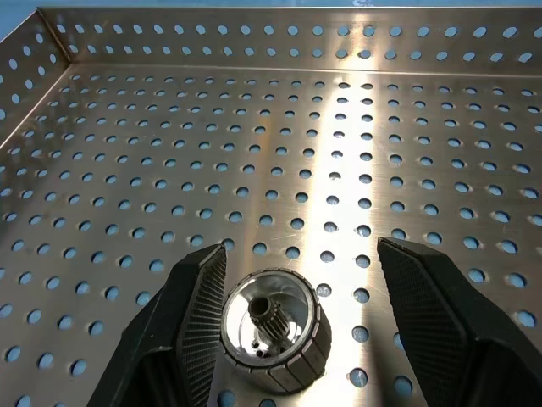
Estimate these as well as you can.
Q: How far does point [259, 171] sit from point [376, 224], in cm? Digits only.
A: 7.3
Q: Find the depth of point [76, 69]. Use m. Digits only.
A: 0.276
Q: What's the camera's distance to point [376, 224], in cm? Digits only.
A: 17.1
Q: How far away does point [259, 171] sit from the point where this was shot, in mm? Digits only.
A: 198
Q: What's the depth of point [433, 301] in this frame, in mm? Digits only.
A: 73
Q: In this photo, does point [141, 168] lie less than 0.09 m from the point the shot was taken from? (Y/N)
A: N
